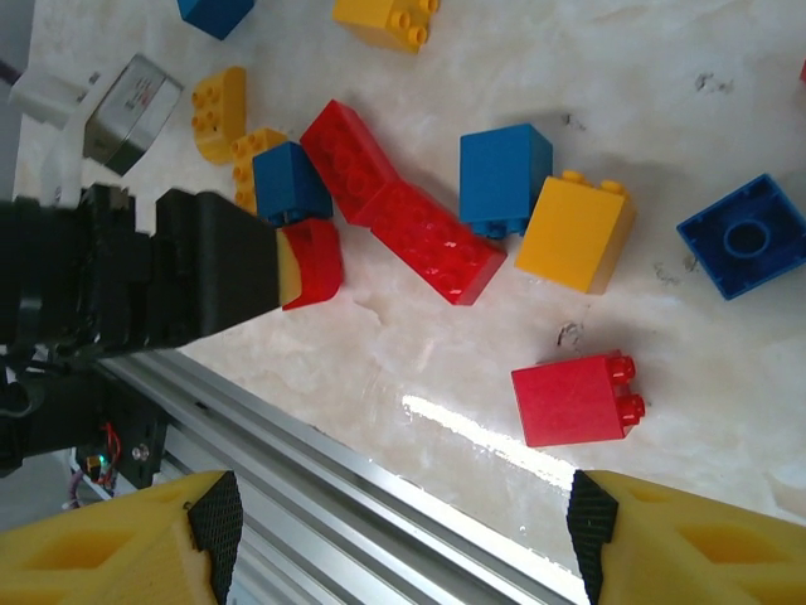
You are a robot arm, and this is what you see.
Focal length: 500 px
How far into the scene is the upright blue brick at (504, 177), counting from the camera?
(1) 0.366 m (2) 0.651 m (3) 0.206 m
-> (3) 0.206 m
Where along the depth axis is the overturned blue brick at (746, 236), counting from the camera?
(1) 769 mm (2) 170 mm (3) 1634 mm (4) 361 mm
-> (2) 170 mm
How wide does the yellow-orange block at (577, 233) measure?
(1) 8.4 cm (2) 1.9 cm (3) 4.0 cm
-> (3) 4.0 cm
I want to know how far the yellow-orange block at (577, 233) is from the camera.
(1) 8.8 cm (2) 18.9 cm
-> (2) 18.9 cm
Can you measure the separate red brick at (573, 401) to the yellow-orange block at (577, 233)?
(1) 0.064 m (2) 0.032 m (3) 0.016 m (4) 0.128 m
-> (1) 0.064 m
